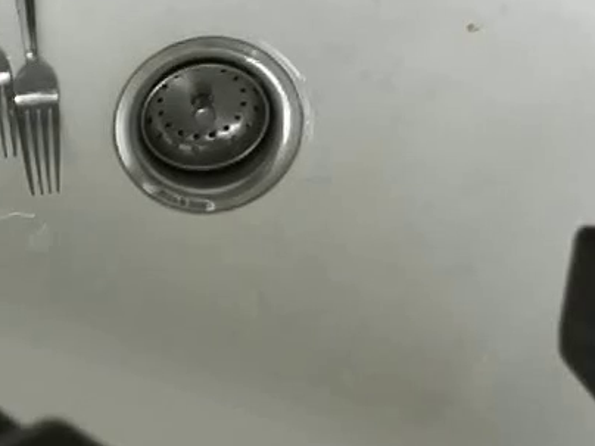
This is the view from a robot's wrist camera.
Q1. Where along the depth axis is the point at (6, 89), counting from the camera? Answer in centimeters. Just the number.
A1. 61.8

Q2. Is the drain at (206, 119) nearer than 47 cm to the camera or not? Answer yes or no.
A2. no

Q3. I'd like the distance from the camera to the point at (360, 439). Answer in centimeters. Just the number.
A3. 75.7

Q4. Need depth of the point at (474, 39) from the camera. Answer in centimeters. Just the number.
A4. 65.7

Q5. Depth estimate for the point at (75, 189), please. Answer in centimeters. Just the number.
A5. 65.5

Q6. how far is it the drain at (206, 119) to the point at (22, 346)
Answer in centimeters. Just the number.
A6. 18.9

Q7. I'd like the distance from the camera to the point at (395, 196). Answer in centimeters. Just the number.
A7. 69.3

